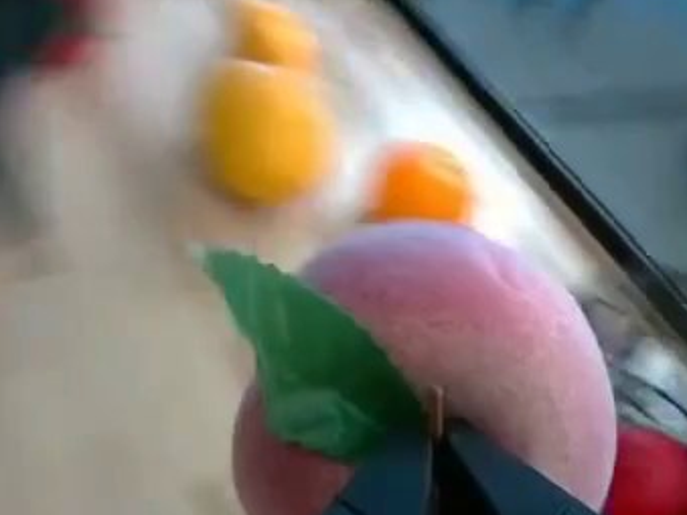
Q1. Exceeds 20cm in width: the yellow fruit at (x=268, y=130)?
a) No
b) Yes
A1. a) No

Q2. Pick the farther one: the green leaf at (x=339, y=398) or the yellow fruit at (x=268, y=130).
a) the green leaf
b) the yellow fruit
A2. b) the yellow fruit

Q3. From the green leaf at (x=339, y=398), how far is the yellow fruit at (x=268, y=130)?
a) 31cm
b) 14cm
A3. a) 31cm

